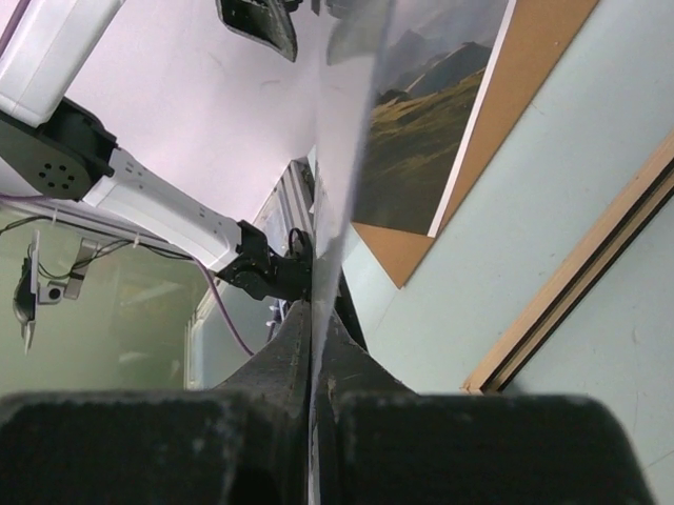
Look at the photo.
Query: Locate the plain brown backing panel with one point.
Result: (518, 95)
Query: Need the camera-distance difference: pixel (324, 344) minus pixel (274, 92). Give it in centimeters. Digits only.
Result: -70.8
